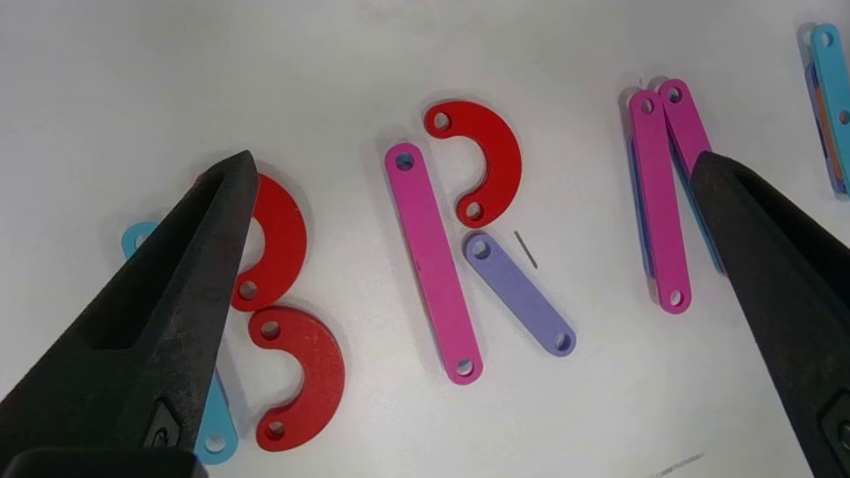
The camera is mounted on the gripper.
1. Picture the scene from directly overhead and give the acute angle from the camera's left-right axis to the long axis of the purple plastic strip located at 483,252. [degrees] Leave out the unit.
48
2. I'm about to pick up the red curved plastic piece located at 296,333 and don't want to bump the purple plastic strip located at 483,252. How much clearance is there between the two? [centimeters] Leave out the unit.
8
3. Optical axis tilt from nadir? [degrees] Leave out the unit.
14
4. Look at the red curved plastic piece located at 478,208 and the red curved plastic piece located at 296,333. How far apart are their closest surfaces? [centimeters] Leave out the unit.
9
